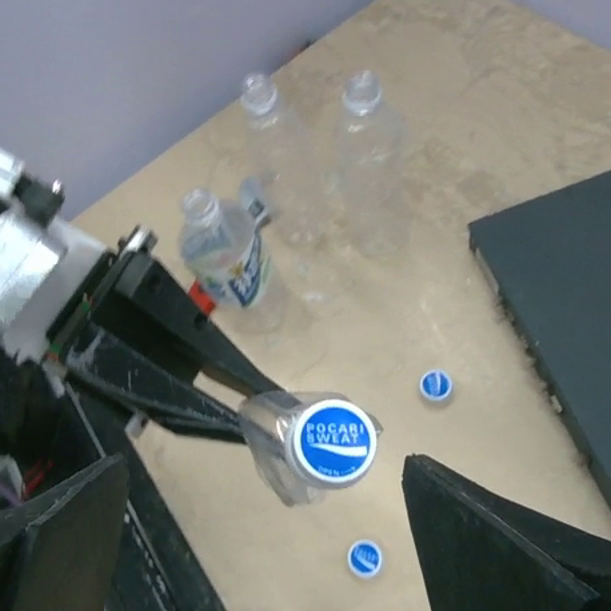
[INFO] the bottle at column 371, row 127 grasp width: 57 mm
[INFO] the bottle at column 371, row 127 camera distance: 490 mm
[INFO] point-to-point distance the bottle at column 371, row 127–the blue cap at column 364, row 556: 365 mm
